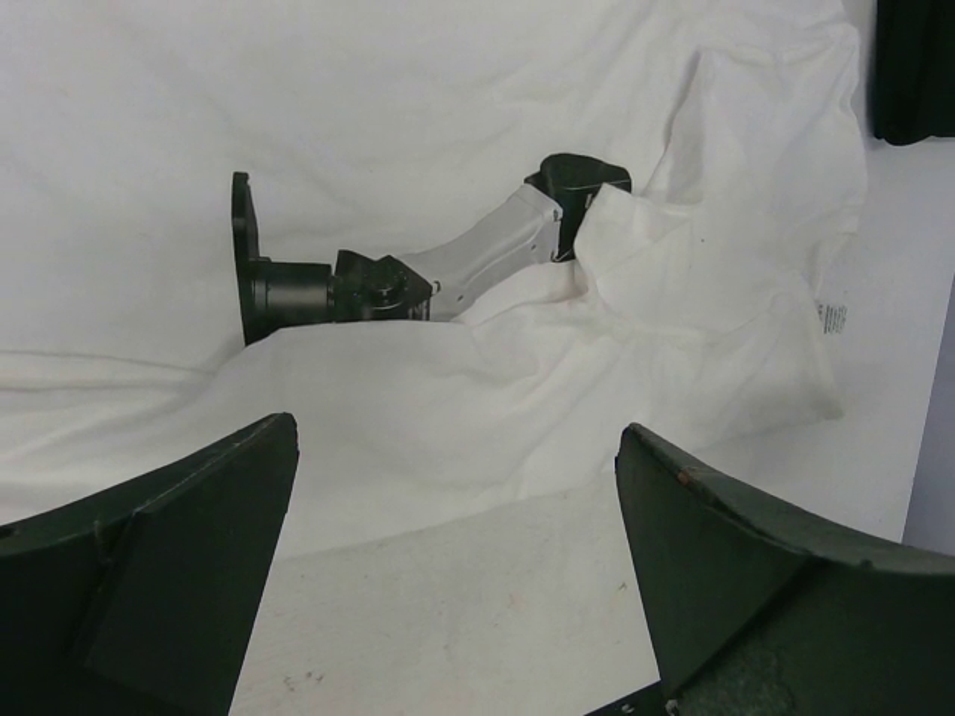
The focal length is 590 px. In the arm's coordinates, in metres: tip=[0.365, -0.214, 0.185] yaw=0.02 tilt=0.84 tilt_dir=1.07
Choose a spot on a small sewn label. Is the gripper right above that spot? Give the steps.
Small sewn label: at (830, 313)
Going straight down, the gripper lands at: (308, 346)
Error right in the picture ~ 0.394 m
Error up in the picture ~ 0.002 m
Picture right, in the arm's axes = (cos(yaw), sin(yaw)) = (cos(0.02), sin(0.02)) = (1.000, 0.020)
Picture up, in the arm's axes = (-sin(yaw), cos(yaw)) = (-0.020, 1.000)
Move = error right * picture right + error up * picture up = 0.394 * (1.000, 0.020) + 0.002 * (-0.020, 1.000) = (0.394, 0.010) m
Goal = tip + move = (0.365, -0.214) + (0.394, 0.010) = (0.759, -0.204) m
Distance to move = sqrt(0.394**2 + 0.010**2) = 0.394 m
Lined up (within 0.02 m)? 0.394 >= 0.02, so no
